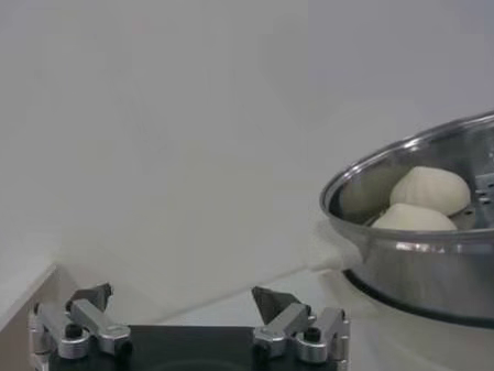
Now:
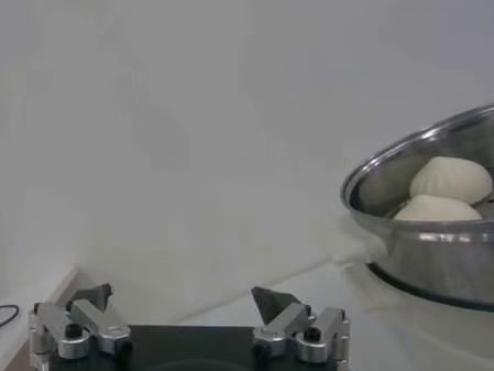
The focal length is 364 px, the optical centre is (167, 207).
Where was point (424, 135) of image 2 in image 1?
[406, 145]
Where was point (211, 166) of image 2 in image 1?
[196, 166]
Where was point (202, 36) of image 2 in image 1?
[193, 34]
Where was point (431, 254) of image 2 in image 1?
[406, 264]
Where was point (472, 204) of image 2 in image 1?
[449, 215]
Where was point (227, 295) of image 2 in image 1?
[206, 296]
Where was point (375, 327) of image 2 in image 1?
[351, 334]
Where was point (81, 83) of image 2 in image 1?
[68, 74]
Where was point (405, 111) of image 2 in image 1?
[390, 120]
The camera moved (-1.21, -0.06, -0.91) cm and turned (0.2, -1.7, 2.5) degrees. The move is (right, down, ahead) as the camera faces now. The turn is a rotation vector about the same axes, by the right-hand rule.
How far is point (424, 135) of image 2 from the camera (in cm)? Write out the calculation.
Match in image 1: (406, 145)
Lens distortion: small
Without the rotation = (406, 145) rotated by (-0.2, 1.7, -2.5) degrees = (419, 134)
Disparity in x = 419 − 424 = -5 px, too small to triangulate
Depth by eye ≈ 44.4 cm
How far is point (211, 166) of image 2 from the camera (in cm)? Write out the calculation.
Match in image 1: (196, 166)
Lens distortion: small
Without the rotation = (196, 166) rotated by (-0.2, 1.7, -2.5) degrees = (205, 166)
Disparity in x = 205 − 211 = -6 px, too small to triangulate
Depth by eye ≈ 69.5 cm
